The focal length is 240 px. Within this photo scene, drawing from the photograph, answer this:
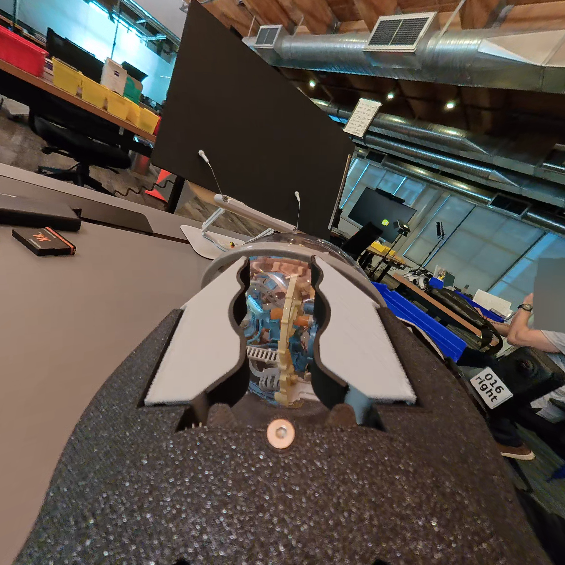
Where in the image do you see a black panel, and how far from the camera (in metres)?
(259,107), 0.495 metres

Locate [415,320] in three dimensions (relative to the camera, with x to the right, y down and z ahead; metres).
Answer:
(0.425, 0.122, 0.757)

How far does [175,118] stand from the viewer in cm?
41.4

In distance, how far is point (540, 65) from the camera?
187.4cm

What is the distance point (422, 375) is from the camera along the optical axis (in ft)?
0.226

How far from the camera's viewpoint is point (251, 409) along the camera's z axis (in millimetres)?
259

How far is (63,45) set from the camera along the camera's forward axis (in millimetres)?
1684

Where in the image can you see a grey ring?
(211, 269)

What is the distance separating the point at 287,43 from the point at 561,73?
363.0 cm

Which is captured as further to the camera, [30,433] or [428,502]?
[30,433]

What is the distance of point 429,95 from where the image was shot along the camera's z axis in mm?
3923

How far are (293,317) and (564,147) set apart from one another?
514.0cm

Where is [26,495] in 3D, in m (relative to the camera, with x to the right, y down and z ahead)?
(-0.155, 0.129, 0.144)

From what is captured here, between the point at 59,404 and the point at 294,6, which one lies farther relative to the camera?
the point at 294,6

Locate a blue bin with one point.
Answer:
[413,315]

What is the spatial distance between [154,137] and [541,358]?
1.757 meters

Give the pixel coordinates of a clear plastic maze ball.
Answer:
[275,321]

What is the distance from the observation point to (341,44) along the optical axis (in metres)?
3.117

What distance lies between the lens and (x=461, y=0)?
7.234ft

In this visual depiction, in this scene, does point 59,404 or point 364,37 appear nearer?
point 59,404

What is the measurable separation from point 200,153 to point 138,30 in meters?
6.559

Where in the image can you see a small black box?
[42, 241]

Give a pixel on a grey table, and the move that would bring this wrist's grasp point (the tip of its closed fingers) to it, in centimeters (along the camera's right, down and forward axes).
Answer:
(91, 305), offset (-22.6, 4.2, 12.8)
